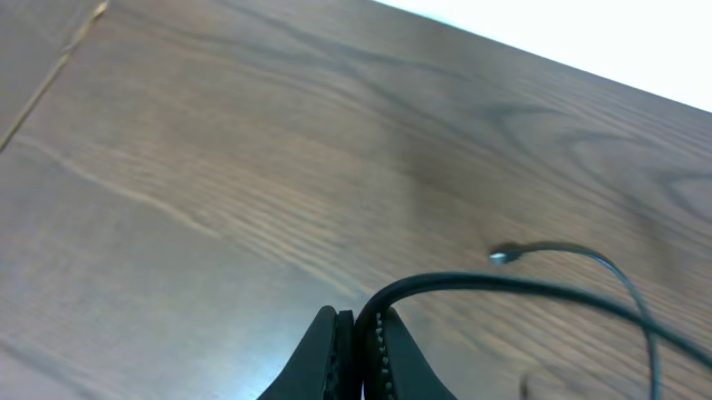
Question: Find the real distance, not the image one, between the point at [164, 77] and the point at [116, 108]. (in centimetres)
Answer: 6.8 cm.

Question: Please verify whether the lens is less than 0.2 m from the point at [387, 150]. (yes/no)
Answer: No.

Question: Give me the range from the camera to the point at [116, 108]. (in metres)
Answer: 0.436 m.

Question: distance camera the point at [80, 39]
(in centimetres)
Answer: 46.2 cm.

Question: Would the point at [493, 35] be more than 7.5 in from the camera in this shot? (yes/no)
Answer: Yes.

